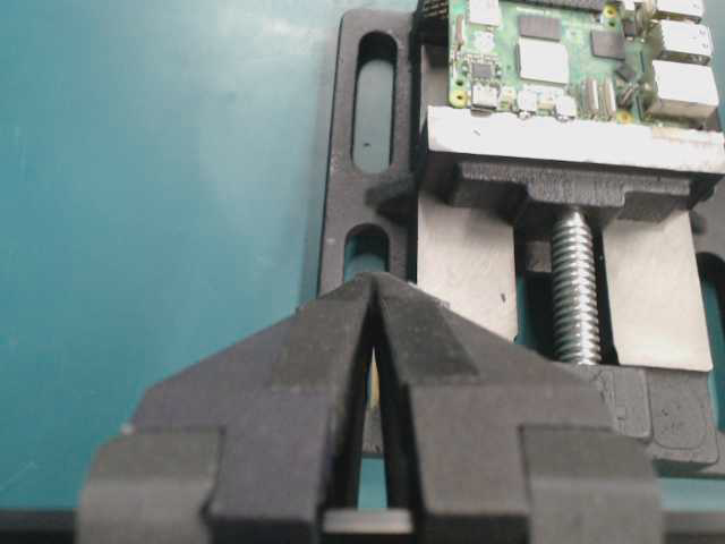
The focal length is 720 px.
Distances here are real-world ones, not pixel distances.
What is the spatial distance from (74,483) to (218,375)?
0.173 metres

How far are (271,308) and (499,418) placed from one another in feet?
0.643

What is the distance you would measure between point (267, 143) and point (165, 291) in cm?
7.7

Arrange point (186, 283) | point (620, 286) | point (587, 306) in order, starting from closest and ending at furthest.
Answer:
point (587, 306), point (620, 286), point (186, 283)

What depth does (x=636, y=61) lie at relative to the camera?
0.258 metres

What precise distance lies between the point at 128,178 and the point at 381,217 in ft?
0.334

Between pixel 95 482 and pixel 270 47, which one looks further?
pixel 270 47

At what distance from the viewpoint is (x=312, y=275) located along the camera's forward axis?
10.86 inches

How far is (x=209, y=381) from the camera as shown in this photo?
0.290ft

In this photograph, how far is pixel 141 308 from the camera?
26.4cm

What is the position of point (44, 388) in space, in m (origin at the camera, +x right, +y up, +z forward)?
(-0.105, -0.041, 0.248)

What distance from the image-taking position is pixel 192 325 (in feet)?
0.862

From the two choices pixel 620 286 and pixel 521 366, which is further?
pixel 620 286

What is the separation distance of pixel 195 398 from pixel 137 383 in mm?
180

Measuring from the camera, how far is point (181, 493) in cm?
6.9

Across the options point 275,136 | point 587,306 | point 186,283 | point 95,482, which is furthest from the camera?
point 275,136

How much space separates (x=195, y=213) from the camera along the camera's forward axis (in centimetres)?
28.2

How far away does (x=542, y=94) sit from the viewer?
9.72 inches

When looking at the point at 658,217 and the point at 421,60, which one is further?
the point at 421,60

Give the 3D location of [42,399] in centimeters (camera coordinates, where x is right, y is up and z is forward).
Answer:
(-10.5, -4.5, 24.7)

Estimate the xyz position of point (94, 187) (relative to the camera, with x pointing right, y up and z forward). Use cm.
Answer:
(-10.0, 3.2, 28.4)

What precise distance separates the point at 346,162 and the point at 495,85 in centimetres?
6.7

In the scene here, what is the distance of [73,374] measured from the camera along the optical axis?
251 mm
